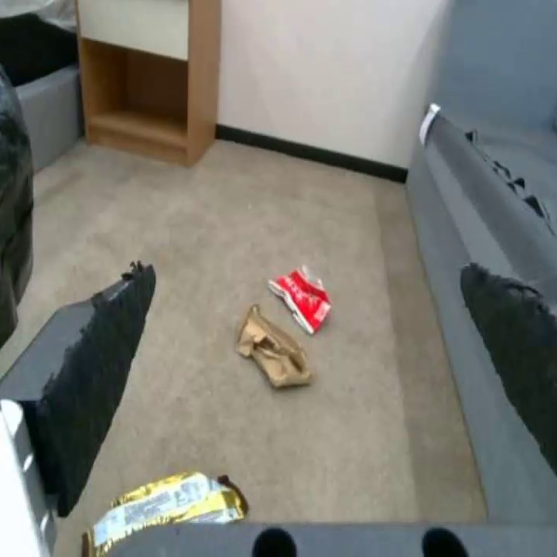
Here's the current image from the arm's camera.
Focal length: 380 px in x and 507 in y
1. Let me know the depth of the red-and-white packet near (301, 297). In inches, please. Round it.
34 in
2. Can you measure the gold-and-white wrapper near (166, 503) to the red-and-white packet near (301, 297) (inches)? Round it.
18 in
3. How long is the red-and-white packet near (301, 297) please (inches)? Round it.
6 in
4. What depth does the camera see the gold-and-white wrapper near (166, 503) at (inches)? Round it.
20 in
